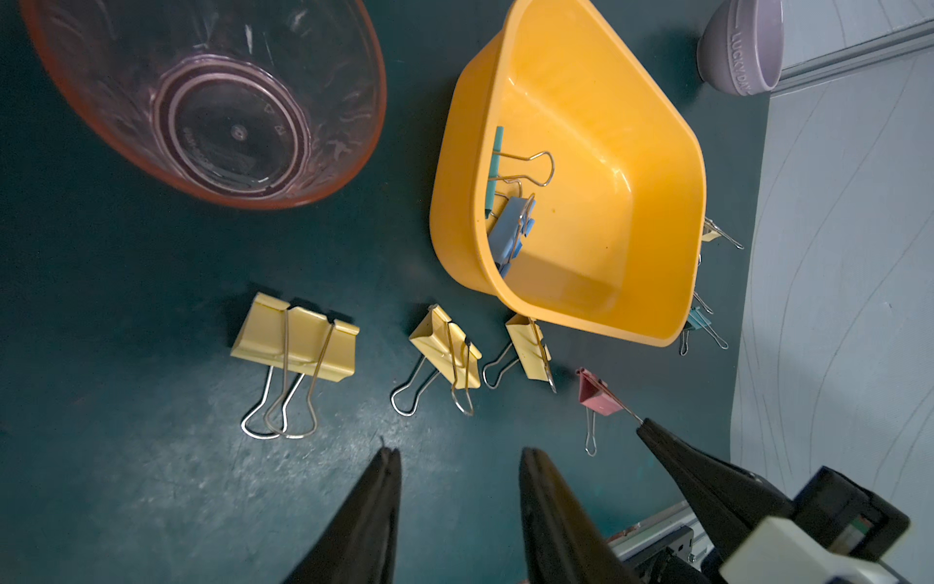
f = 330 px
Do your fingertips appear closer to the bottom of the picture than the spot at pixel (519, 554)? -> No.
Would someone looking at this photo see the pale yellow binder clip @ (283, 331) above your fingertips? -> Yes.
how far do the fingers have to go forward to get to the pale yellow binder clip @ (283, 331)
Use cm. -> About 6.0 cm along the axis.
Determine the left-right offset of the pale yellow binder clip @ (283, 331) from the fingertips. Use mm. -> Looks like 80 mm to the left.
